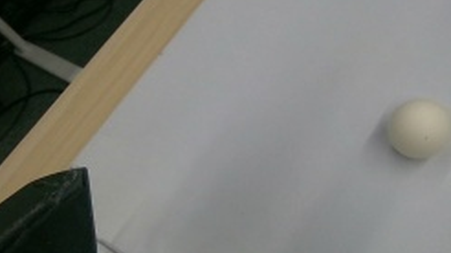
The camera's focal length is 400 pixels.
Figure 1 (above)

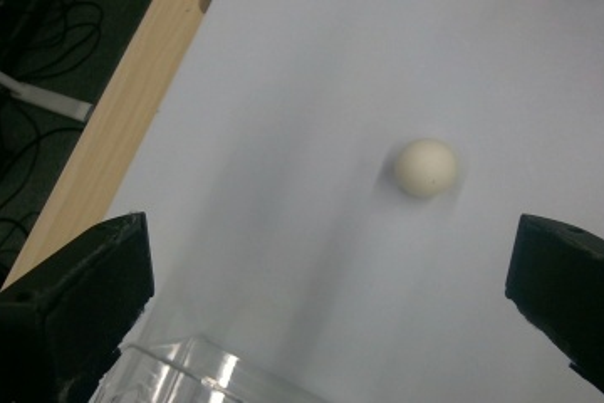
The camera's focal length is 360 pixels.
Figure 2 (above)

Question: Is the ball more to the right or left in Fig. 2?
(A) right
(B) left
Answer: A

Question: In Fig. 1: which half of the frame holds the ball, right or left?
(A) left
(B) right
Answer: B

